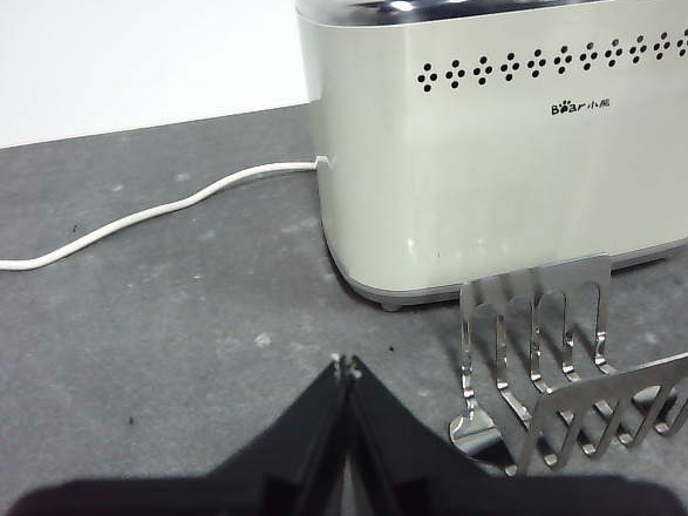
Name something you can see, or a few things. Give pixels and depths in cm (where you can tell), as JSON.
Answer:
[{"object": "white power cable", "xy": [137, 217]}, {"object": "rack", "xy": [550, 361], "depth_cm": 29.0}]

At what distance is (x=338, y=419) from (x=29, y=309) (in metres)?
0.354

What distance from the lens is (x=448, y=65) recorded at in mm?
248

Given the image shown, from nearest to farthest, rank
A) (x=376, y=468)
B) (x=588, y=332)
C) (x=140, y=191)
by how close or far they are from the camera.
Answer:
1. (x=376, y=468)
2. (x=588, y=332)
3. (x=140, y=191)

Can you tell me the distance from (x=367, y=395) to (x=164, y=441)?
0.657 feet

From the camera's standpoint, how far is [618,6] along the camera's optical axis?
248mm

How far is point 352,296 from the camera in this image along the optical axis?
35.7cm

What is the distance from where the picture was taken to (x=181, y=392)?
29.8 centimetres

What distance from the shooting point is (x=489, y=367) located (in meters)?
0.289

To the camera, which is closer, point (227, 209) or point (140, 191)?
point (227, 209)

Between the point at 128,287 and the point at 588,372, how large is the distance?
311 millimetres

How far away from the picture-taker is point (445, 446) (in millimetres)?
87

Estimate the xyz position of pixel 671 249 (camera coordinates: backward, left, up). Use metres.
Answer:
(-0.344, -0.211, 0.006)

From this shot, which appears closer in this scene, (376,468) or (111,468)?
(376,468)

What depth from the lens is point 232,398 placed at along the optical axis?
29.0 cm

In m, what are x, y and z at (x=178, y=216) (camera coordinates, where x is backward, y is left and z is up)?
(-0.482, 0.149, 0.038)

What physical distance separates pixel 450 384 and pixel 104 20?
0.613m

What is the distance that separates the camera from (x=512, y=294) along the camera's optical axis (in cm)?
26.0
